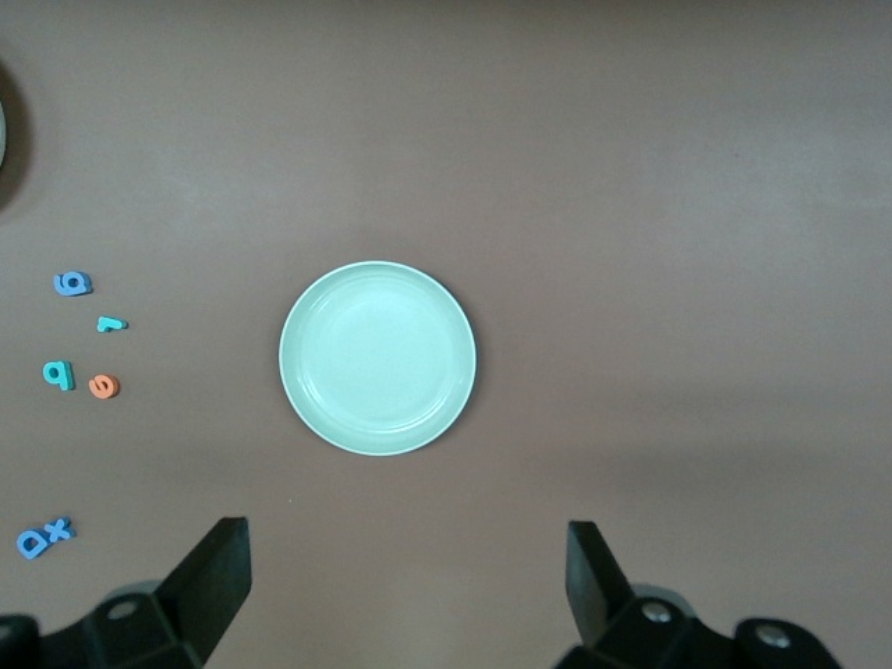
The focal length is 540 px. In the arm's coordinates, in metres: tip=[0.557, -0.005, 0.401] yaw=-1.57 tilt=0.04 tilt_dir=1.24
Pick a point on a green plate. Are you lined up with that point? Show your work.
Green plate: pixel (377, 347)
Spot straight below the gripper: (451, 355)
Offset right in the picture ≈ -0.077 m
Offset up in the picture ≈ 0.008 m
Picture right, in the arm's axes = (cos(yaw), sin(yaw)) = (cos(-1.57), sin(-1.57)) = (0.001, -1.000)
Picture up, in the arm's axes = (-sin(yaw), cos(yaw)) = (1.000, 0.001)
Move = offset right × picture right + offset up × picture up = -0.077 × (0.001, -1.000) + 0.008 × (1.000, 0.001) = (0.008, 0.077) m
Target = tip + move = (0.557, -0.005) + (0.008, 0.077) = (0.565, 0.072) m
Length of the move = √(0.008² + 0.077²) = 0.077 m
Lined up (within 0.02 m)? 0.077 ≥ 0.02, so no
